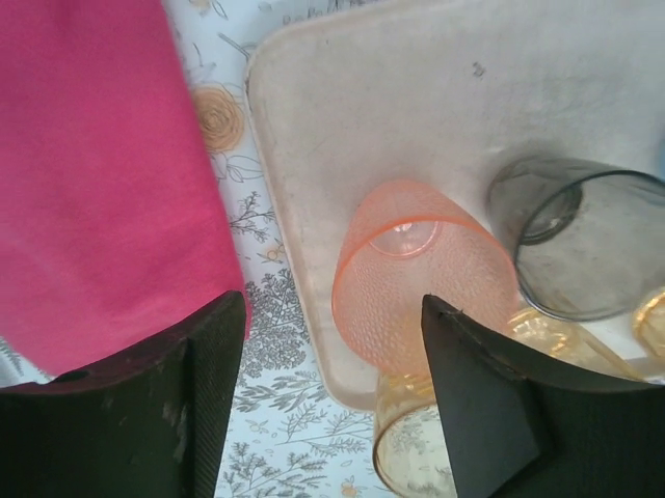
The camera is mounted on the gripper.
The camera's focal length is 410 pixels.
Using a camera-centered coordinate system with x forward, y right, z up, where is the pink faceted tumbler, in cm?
(26.5, 5.4, 0.2)
